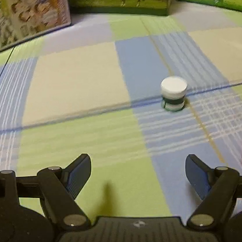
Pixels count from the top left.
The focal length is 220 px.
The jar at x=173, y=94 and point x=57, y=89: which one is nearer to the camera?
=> The jar at x=173, y=94.
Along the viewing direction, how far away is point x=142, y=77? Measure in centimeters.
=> 30.7 cm.
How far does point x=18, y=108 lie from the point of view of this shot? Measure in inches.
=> 11.3 in.
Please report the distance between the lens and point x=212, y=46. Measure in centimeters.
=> 35.1 cm.
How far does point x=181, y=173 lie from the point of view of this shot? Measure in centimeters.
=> 20.3 cm.
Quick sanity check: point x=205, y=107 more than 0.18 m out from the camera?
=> Yes.
